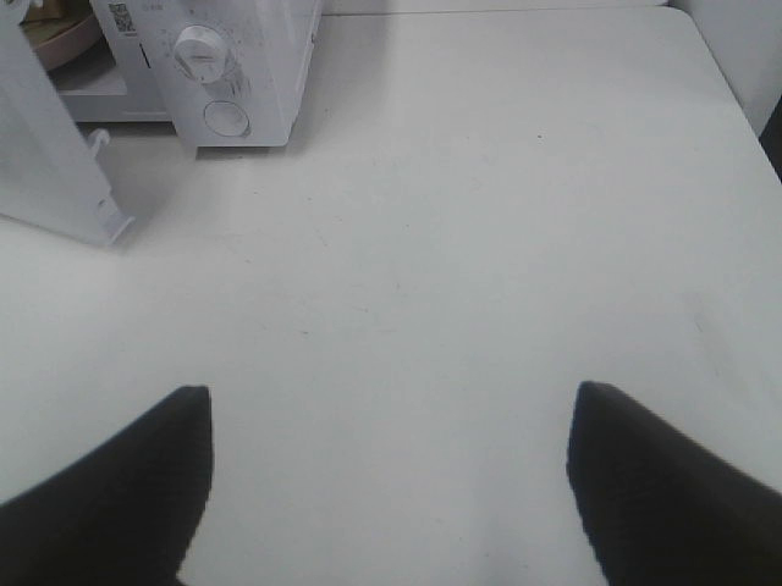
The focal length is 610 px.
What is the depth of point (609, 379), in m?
0.388
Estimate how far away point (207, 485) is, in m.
0.116
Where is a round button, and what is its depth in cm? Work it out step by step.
Position in the image: (226, 119)
Edge pixels: (204, 119), (248, 119)
Size in the image = 248 - 204 = 44 px
Real size ~ 3.6 cm
Distance = focal length * real size / size in the image = 610 * 3.6 / 44 = 49.9 cm
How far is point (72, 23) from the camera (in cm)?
52.3
